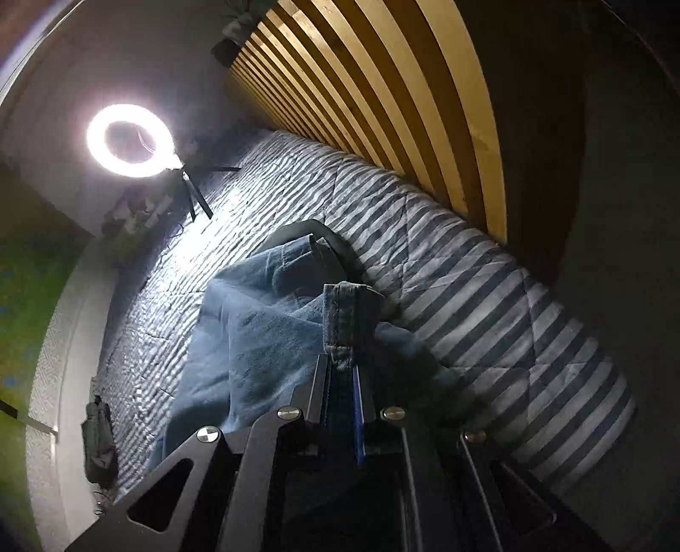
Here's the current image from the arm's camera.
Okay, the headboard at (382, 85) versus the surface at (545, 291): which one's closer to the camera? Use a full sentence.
Of the headboard at (382, 85) and the surface at (545, 291), nearest the camera position is the surface at (545, 291).
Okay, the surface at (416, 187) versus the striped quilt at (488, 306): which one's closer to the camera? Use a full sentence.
Of the surface at (416, 187) and the striped quilt at (488, 306), nearest the camera position is the striped quilt at (488, 306).
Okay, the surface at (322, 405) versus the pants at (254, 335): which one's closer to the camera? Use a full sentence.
Of the surface at (322, 405) and the pants at (254, 335), nearest the camera position is the surface at (322, 405).
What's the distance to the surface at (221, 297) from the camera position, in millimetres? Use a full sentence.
The surface at (221, 297) appears at a camera distance of 219 millimetres.
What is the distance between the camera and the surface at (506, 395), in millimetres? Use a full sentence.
The depth of the surface at (506, 395) is 137 millimetres.
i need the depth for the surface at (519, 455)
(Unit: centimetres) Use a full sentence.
The distance from the camera to the surface at (519, 455) is 11.0 centimetres.
